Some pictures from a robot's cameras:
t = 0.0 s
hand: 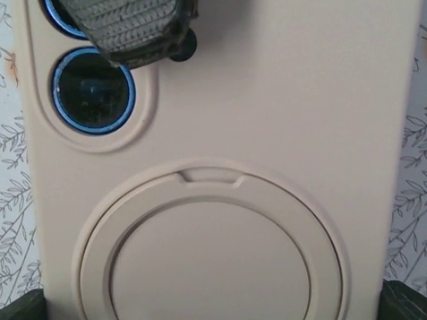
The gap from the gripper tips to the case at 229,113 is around 5 cm.
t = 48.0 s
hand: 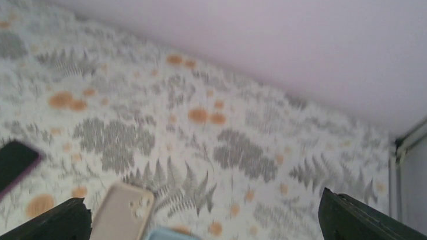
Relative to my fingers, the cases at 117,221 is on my left.
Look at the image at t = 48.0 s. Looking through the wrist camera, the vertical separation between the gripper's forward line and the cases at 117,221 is 22 cm down.
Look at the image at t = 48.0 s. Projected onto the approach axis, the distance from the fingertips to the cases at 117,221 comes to 19 cm.
